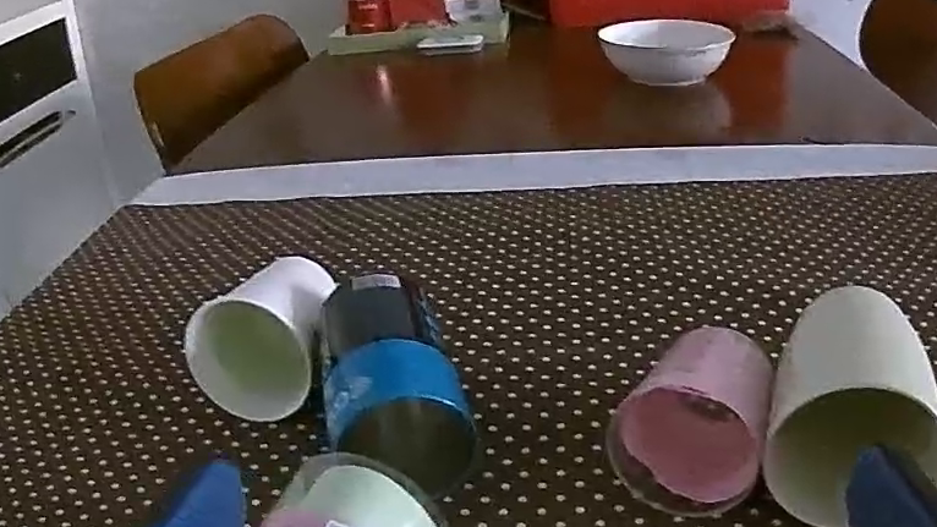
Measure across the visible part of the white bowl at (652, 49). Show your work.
True size ≈ 13.8 cm
Opposite edges: (604, 53), (728, 53)
Size in the image = 728 − 604 = 124 px
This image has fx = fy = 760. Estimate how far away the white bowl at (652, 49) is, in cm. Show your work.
Distance from the camera = focal length × true size / size in the image = 760 × 13.8 / 124 = 84.6 cm
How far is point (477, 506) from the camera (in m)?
0.303
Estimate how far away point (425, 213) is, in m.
0.561
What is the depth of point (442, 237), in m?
0.523
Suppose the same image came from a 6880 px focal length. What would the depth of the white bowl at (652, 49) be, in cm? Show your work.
Distance from the camera = focal length × true size / size in the image = 6880 × 13.8 / 124 = 765.7 cm
